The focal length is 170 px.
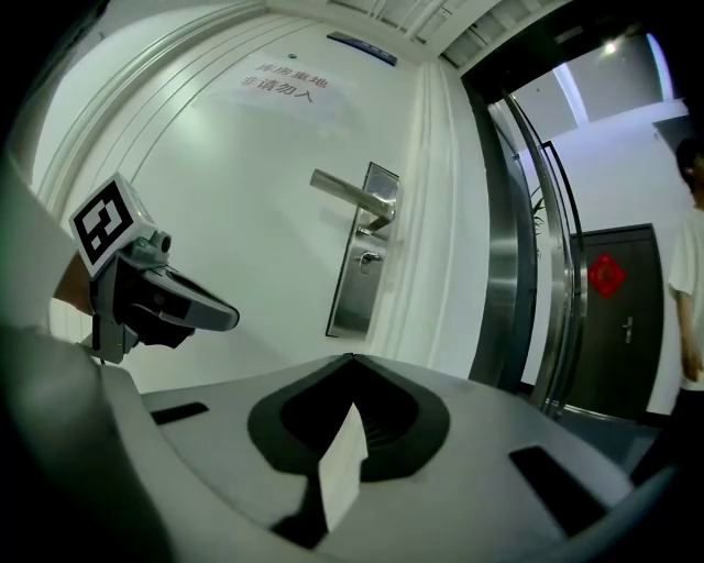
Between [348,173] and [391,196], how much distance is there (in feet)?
0.30

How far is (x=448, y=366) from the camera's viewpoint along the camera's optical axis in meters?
0.30

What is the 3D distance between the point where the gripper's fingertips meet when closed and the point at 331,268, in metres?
0.17

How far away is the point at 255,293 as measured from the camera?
0.22m

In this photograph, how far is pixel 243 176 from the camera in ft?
0.69

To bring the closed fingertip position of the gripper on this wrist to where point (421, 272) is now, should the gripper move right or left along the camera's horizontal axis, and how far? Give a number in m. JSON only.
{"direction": "right", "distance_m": 0.123}

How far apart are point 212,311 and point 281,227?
6.08 inches

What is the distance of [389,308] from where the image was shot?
0.869 feet

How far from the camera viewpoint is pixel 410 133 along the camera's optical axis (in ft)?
1.12

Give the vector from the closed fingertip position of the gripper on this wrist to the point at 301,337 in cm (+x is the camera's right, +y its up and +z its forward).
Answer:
(-7.4, -3.9, 13.6)

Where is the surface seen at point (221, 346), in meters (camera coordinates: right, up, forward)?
(-0.193, -0.101, 0.194)

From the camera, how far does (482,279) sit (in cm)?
36.0

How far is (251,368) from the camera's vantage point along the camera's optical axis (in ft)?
0.69

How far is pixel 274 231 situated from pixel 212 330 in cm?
16.0

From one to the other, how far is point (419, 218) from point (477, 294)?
0.24 metres

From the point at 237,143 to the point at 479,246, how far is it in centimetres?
56.0

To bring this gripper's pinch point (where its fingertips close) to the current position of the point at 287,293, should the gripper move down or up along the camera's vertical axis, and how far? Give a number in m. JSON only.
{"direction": "up", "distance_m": 0.030}

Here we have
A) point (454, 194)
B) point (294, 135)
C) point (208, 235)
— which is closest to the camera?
point (208, 235)

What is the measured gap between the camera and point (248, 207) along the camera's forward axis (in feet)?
0.71

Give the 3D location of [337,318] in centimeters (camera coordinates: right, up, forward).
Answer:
(-2.7, -6.4, 25.5)

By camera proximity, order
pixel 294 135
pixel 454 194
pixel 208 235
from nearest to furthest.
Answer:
pixel 208 235 → pixel 294 135 → pixel 454 194

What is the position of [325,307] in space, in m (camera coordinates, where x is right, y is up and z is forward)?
(-0.046, -0.047, 0.256)

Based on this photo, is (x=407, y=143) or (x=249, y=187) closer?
(x=249, y=187)

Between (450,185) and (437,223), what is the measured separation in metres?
0.12

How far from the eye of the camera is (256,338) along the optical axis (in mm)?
217

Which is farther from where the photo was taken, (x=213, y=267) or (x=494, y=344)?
(x=494, y=344)
